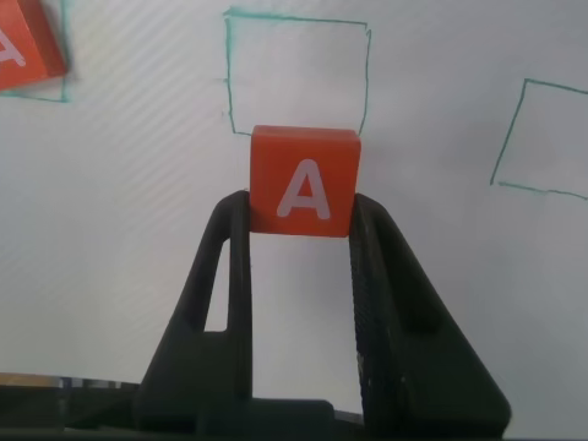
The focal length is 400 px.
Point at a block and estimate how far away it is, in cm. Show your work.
Location: (304, 158)
Endpoints: (301, 235), (307, 127)
Apparent size = √((307 − 301)² + (235 − 127)²) = 108 px
Real size ≈ 3.2 cm
Distance from the camera = focal length × real size / apparent size = 400 × 3.2 / 108 = 11.9 cm
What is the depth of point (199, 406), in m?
0.07
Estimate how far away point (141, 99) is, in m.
0.17
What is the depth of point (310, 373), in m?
0.23
